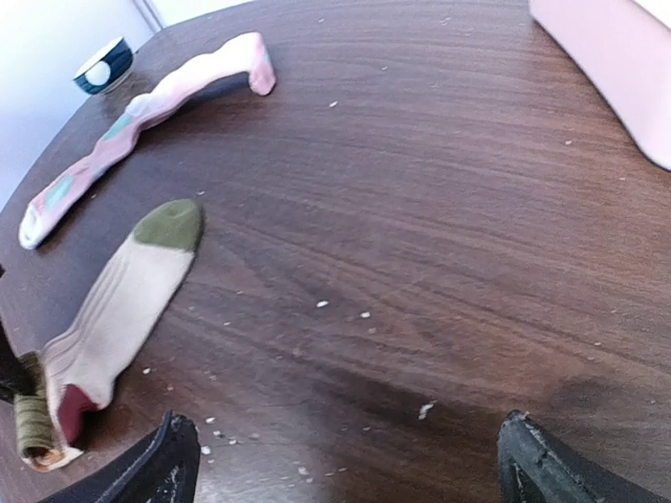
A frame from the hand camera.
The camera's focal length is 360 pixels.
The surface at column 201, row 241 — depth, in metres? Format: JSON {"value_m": 0.208}
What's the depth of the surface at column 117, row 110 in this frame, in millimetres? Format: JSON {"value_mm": 403}
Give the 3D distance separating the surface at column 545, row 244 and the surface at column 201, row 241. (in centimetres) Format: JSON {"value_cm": 19.0}
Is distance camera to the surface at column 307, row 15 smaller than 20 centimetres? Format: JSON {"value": false}
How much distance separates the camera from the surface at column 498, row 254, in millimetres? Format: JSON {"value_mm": 150}
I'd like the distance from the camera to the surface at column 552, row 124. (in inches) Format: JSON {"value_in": 7.1}
